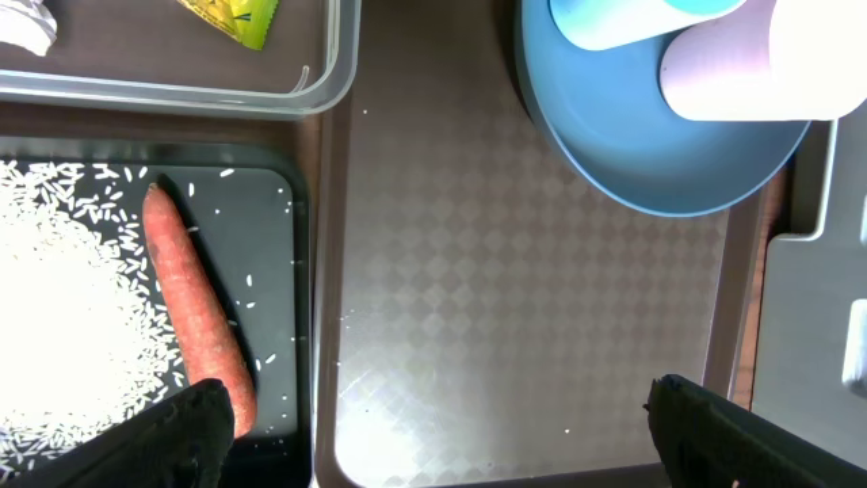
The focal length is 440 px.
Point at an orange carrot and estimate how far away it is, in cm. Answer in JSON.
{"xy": [206, 339], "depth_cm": 21.6}
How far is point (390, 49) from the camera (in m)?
0.241
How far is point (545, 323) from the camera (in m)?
0.288
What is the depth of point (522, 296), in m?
0.281
